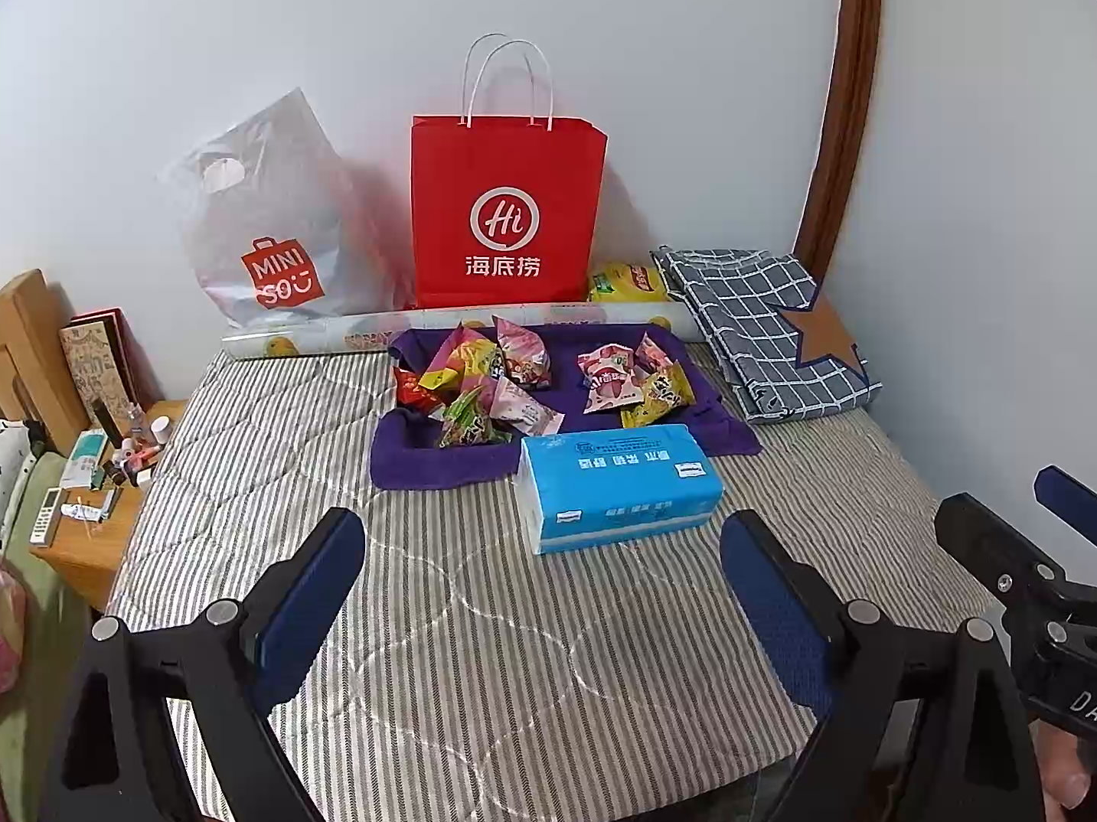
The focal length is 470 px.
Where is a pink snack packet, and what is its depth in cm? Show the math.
Location: (608, 368)
Endpoints: (602, 347), (614, 408)
Apparent span = sqrt((614 - 602)^2 + (408 - 347)^2) = 62 px
True span ≈ 6.9 cm
Depth = focal length * true span / apparent span = 470 * 6.9 / 62 = 52.3 cm
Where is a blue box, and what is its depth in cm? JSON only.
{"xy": [586, 489], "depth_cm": 35.0}
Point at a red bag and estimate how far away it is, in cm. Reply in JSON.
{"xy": [501, 192], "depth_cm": 53.1}
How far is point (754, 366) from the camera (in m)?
0.531
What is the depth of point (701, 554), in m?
0.369
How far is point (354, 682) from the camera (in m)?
0.258
